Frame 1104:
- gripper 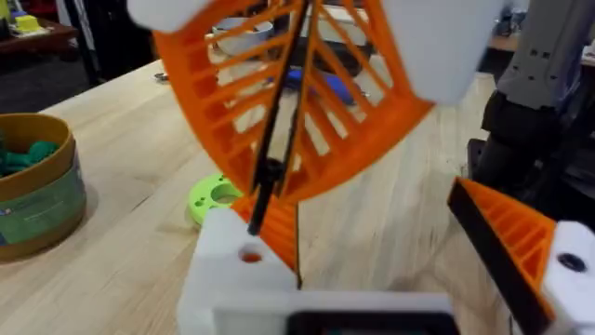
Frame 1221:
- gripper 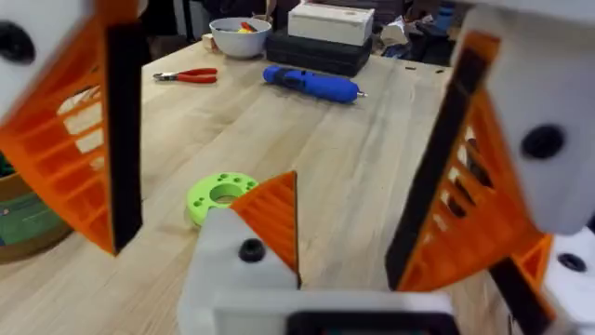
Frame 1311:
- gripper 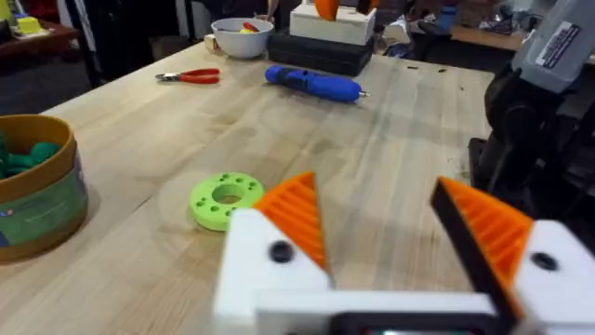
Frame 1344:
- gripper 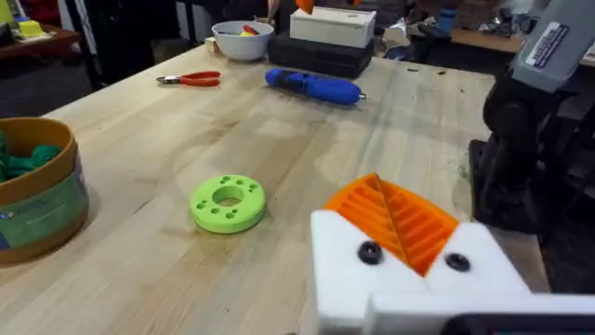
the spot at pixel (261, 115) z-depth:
24 in
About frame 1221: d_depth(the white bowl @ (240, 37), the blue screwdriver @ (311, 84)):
5 in
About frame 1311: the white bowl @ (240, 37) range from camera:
31 in
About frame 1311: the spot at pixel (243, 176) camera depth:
17 in
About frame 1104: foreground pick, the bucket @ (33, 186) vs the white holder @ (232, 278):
the white holder
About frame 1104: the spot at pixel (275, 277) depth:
5 in
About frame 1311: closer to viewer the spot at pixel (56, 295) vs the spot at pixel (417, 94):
the spot at pixel (56, 295)
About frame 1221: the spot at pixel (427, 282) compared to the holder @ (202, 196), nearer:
the spot at pixel (427, 282)
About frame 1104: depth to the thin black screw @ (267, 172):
5 in
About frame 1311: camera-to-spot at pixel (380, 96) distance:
28 in
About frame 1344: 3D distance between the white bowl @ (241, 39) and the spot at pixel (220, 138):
14 in
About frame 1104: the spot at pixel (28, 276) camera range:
13 in
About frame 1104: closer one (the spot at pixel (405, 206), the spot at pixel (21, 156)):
the spot at pixel (21, 156)
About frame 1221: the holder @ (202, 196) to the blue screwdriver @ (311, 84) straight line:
14 in
